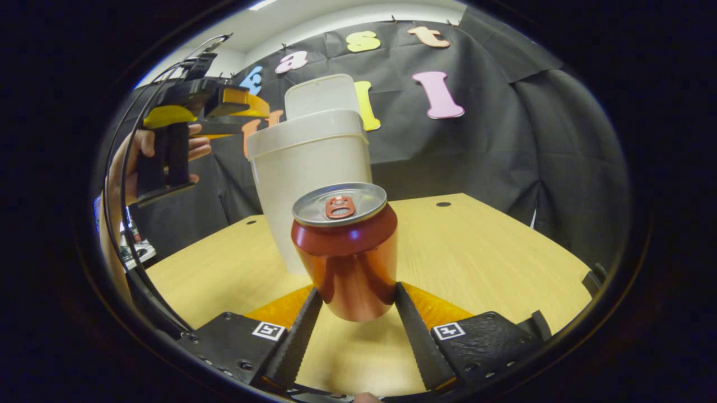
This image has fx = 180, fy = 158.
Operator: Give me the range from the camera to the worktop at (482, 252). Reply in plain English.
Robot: The worktop at (482, 252) sits about 0.266 meters away.
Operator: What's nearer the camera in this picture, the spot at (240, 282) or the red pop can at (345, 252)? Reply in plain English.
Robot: That's the red pop can at (345, 252).
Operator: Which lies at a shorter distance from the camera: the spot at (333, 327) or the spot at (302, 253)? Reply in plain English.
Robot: The spot at (302, 253) is closer.
